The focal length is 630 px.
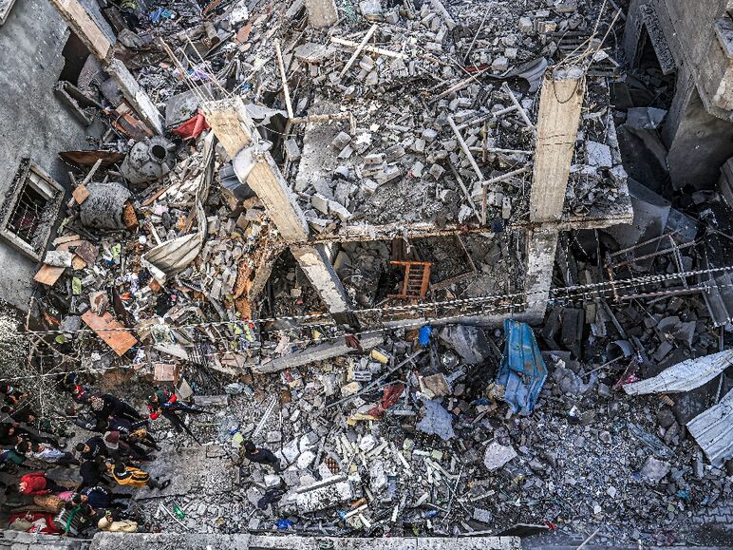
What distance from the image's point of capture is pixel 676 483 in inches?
409

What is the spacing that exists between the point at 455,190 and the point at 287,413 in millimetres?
5307

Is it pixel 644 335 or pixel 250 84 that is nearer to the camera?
pixel 644 335

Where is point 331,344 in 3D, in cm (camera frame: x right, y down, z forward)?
(-67, 135, 1226)

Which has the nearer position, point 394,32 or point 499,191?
point 499,191

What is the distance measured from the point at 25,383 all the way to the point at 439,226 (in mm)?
8778

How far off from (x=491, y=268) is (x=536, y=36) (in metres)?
4.54

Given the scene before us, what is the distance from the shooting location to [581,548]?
968 centimetres

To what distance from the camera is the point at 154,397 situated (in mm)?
12093

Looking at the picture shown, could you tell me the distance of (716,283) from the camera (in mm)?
11435

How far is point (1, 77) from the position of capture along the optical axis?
12.8 m

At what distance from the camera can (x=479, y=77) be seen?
38.1 feet

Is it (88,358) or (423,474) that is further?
(88,358)

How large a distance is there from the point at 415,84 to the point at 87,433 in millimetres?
9564

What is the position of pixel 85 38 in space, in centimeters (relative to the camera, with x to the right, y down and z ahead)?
(-635, -536, 1437)

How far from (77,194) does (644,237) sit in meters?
11.8

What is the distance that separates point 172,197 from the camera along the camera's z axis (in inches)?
528

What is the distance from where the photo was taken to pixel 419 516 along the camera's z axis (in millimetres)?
10597

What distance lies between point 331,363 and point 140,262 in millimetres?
4446

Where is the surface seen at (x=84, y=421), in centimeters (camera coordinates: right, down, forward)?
(-550, 286, 1240)

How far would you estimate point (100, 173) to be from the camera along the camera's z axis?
47.0 ft
